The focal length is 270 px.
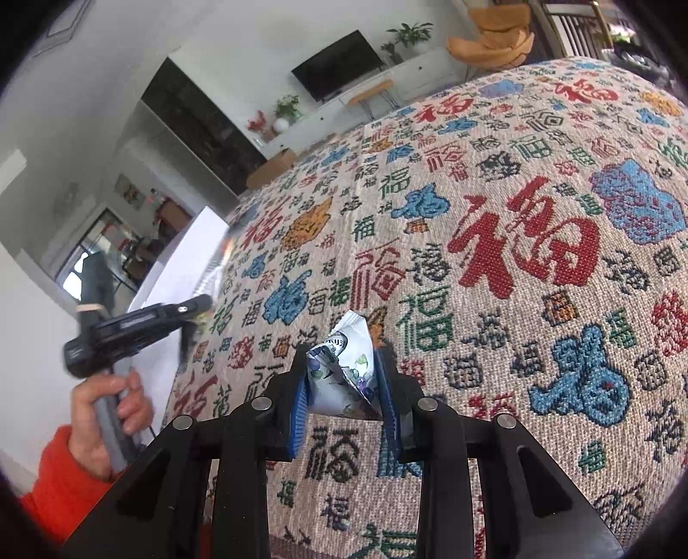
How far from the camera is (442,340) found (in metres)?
0.16

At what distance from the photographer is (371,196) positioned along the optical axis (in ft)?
1.04

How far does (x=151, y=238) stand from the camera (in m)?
3.69

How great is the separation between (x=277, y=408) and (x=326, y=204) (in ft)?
1.13

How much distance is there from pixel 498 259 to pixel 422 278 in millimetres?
60

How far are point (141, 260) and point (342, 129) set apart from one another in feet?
13.63

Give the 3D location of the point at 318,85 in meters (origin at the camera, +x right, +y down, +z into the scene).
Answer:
(-0.240, -2.157, 2.279)

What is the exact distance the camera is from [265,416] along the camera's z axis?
6.9cm

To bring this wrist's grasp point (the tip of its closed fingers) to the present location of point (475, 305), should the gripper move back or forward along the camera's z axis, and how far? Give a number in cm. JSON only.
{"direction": "forward", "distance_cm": 2.7}

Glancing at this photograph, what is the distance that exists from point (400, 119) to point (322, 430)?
0.54 meters

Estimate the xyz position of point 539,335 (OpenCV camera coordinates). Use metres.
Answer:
(0.113, 0.029, 0.118)

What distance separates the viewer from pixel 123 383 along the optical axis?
0.18 metres

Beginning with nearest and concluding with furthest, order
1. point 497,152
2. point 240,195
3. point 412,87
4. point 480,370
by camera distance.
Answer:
point 480,370 < point 497,152 < point 412,87 < point 240,195

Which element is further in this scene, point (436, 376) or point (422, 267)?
point (422, 267)

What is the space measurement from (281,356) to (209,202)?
169.10 inches

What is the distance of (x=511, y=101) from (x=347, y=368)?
17.29 inches

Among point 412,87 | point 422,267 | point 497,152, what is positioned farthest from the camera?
point 412,87

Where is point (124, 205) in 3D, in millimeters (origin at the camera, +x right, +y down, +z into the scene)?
(-4305, -1583, 3815)

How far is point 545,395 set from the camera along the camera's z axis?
0.322ft

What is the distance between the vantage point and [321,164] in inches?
20.67

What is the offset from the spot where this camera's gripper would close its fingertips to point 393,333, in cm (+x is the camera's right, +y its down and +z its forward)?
(3.6, -0.2, 5.2)

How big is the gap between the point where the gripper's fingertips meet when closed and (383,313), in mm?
77

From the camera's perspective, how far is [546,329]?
4.62 inches

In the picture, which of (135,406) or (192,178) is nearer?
(135,406)

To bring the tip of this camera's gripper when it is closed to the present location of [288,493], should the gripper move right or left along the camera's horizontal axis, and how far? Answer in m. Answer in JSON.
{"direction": "left", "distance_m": 0.038}

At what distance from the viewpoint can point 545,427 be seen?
0.290 feet
